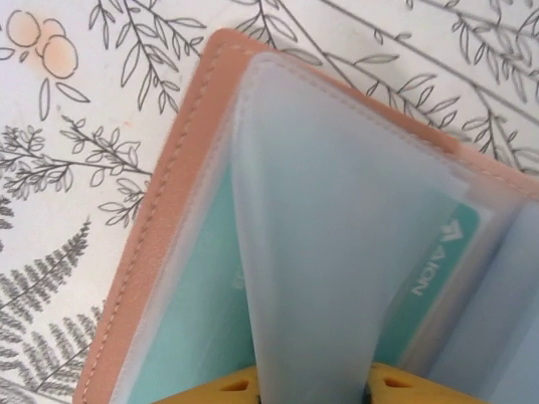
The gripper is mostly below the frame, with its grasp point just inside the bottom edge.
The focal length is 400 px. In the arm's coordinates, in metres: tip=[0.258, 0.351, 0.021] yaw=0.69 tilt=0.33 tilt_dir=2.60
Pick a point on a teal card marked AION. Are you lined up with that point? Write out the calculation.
Teal card marked AION: pixel (438, 266)
Spot straight below the gripper: (316, 384)
Offset right in the picture ≈ 0.028 m
Offset up in the picture ≈ 0.029 m
Picture right, in the arm's axes = (cos(yaw), sin(yaw)) = (cos(0.69), sin(0.69)) = (0.771, 0.637)
Picture up, in the arm's axes = (-sin(yaw), cos(yaw)) = (-0.637, 0.771)
Move = offset right * picture right + offset up * picture up = 0.028 * (0.771, 0.637) + 0.029 * (-0.637, 0.771) = (0.003, 0.040) m
Goal = tip + move = (0.258, 0.351) + (0.003, 0.040) = (0.261, 0.391) m
Distance to move = sqrt(0.003^2 + 0.040^2) = 0.040 m
Lined up (within 0.02 m)? 0.040 >= 0.02, so no
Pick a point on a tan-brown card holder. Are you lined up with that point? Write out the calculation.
Tan-brown card holder: pixel (162, 201)
Spot straight below the gripper: (316, 384)
Offset right in the picture ≈ -0.037 m
Offset up in the picture ≈ 0.043 m
Picture right, in the arm's axes = (cos(yaw), sin(yaw)) = (cos(0.69), sin(0.69)) = (0.771, 0.637)
Picture up, in the arm's axes = (-sin(yaw), cos(yaw)) = (-0.637, 0.771)
Move = offset right * picture right + offset up * picture up = -0.037 * (0.771, 0.637) + 0.043 * (-0.637, 0.771) = (-0.056, 0.010) m
Goal = tip + move = (0.258, 0.351) + (-0.056, 0.010) = (0.202, 0.361) m
Distance to move = sqrt((-0.056)^2 + 0.010^2) = 0.057 m
Lined up (within 0.02 m)? 0.057 >= 0.02, so no
